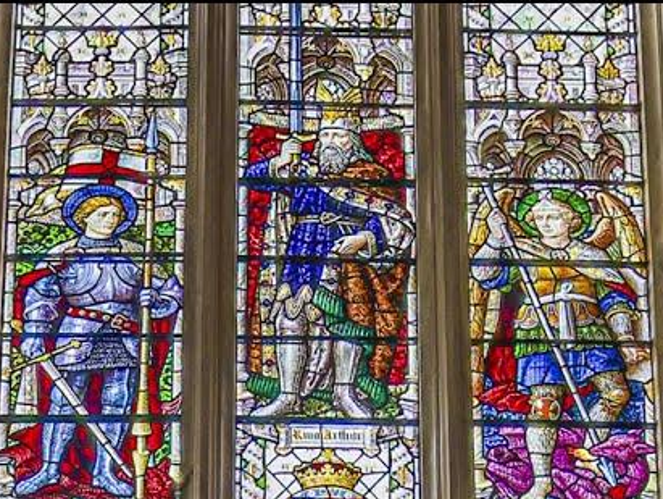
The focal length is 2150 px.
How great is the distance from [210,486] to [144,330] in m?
0.59

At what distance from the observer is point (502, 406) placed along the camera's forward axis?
708 cm

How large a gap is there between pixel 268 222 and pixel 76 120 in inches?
30.0

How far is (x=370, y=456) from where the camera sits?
6976 mm

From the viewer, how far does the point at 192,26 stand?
747cm

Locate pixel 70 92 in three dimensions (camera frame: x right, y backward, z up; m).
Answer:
(-0.90, -7.42, 0.54)

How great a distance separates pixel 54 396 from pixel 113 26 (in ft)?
4.44

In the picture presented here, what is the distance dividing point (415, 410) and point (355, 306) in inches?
16.2

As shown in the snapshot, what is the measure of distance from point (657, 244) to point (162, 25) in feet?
6.15

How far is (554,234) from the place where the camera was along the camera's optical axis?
24.0 ft

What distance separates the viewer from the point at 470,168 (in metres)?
7.37

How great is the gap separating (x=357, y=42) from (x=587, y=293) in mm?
1203

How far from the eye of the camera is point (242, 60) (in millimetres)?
7465

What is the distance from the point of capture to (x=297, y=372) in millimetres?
7060

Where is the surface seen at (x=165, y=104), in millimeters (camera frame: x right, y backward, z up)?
(-572, -7401, 499)

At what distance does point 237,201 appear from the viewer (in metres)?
7.27

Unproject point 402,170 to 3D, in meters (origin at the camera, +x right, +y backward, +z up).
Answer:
(0.24, -7.36, 0.27)

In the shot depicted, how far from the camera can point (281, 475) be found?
6932mm
